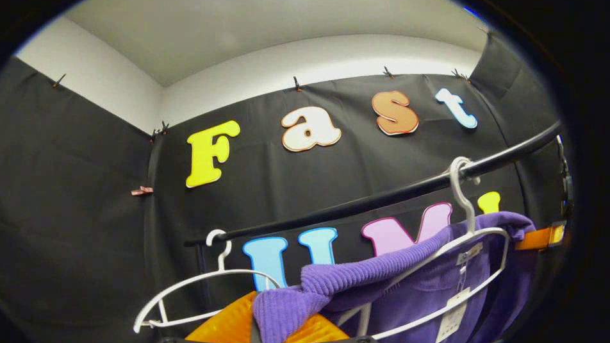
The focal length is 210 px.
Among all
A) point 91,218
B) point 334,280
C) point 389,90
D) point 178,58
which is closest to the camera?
point 334,280

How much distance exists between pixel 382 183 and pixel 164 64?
2.398 metres

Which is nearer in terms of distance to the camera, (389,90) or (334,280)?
(334,280)

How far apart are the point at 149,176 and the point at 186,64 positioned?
5.665ft

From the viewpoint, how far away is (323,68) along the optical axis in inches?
62.13

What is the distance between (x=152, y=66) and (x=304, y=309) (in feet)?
8.356

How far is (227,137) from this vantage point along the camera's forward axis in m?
0.906

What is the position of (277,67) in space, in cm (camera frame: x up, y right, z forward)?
(111.6, -20.7, 169.7)

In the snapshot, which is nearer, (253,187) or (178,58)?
(253,187)

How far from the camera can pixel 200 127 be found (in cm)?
98.9

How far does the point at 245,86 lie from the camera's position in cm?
163.8

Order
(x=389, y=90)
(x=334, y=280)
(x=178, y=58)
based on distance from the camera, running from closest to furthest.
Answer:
(x=334, y=280), (x=389, y=90), (x=178, y=58)

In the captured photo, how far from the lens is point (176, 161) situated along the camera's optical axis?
89.3 centimetres

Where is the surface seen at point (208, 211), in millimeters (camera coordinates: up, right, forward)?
(-180, -382, 737)

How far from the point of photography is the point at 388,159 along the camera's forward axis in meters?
0.735

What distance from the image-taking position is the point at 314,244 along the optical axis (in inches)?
24.78

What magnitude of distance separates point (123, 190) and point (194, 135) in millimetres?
493

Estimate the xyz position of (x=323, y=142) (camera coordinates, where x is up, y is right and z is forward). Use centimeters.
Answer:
(13.4, 7.8, 81.2)

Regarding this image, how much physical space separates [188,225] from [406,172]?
89.3 centimetres

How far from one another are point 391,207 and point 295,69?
5.110 ft

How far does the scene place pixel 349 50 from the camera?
1.645 m

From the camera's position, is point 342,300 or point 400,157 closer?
point 342,300

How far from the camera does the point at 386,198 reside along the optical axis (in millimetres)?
222
